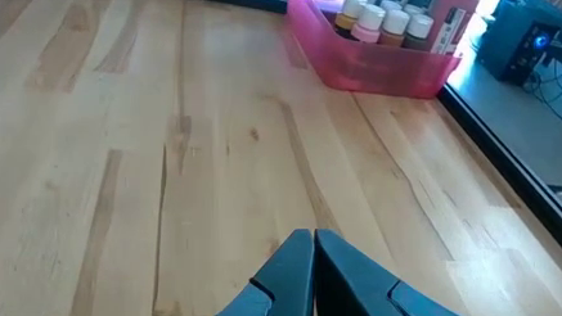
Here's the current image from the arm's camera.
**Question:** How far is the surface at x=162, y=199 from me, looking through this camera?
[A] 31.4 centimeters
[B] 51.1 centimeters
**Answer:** [A]

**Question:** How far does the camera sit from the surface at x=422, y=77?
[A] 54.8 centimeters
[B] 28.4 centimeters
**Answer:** [A]

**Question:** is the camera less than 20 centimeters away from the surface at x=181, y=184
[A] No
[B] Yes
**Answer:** [A]

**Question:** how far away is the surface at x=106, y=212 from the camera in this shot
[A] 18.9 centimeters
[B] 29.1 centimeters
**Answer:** [B]

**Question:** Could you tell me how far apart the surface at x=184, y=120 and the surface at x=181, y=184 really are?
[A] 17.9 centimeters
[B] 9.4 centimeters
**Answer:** [B]

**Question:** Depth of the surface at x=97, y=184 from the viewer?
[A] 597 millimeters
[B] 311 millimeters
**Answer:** [B]

